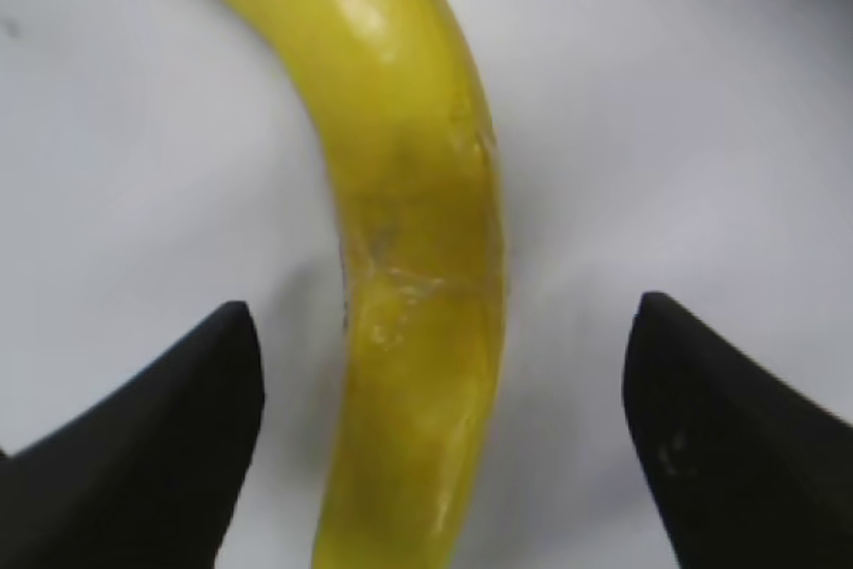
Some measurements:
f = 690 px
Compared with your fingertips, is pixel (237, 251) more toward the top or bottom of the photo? Top.
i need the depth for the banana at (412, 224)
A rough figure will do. About 13 cm.
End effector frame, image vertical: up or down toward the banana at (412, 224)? Up.
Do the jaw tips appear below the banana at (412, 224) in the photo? Yes.
